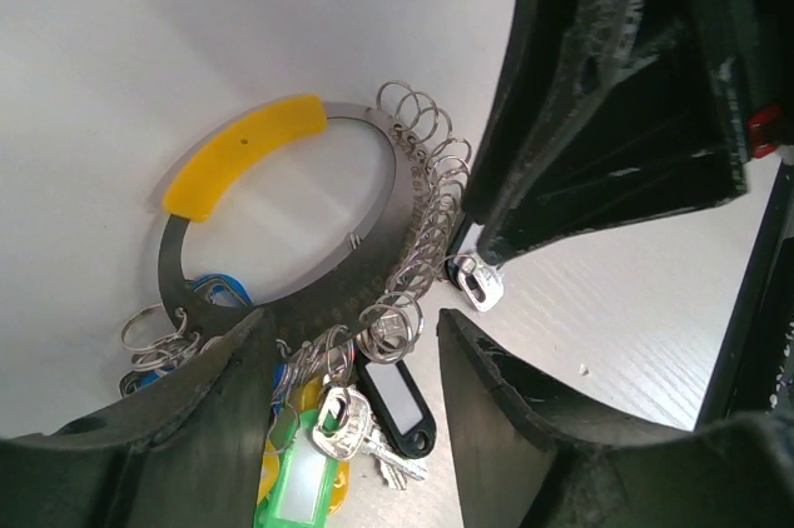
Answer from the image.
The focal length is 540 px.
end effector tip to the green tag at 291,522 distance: 80 millimetres
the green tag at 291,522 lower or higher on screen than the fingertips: lower
